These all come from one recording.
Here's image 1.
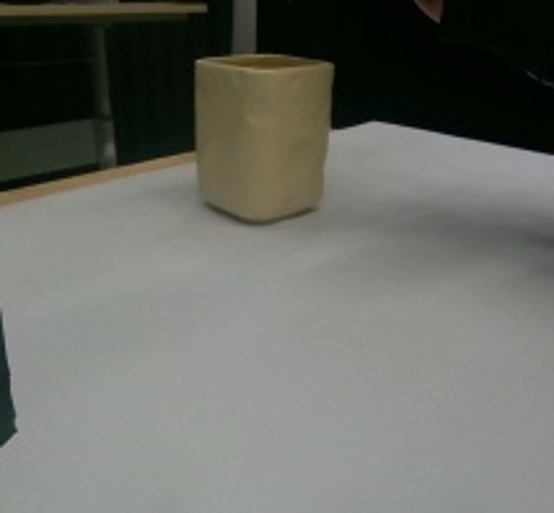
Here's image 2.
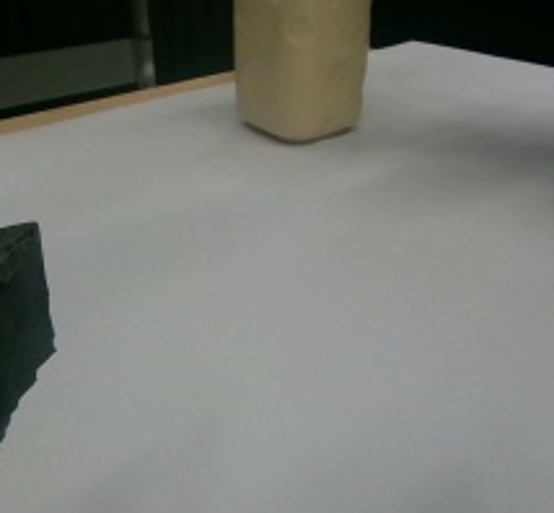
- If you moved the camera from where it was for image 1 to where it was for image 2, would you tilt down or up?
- down
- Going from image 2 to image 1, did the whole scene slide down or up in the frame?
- down
